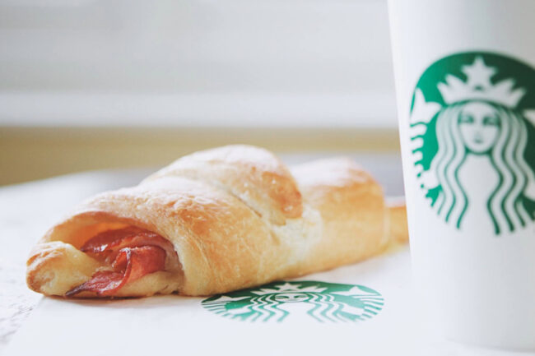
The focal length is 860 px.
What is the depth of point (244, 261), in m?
0.260
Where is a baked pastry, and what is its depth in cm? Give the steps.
Location: (217, 228)
Opposite edges: (30, 257), (402, 205)
Size in the image = sqrt((402 - 30)^2 + (257 - 205)^2) = 376 px
True size: about 11.6 cm
Depth = focal length * true size / size in the image = 860 * 11.6 / 376 = 26.5 cm
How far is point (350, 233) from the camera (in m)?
0.297
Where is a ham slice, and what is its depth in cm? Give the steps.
Location: (123, 259)
Opposite edges: (65, 293), (165, 239)
Size in the image = sqrt((165 - 65)^2 + (293 - 239)^2) = 114 px
True size: about 3.4 cm
Depth = focal length * true size / size in the image = 860 * 3.4 / 114 = 25.6 cm
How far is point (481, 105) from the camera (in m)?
0.203
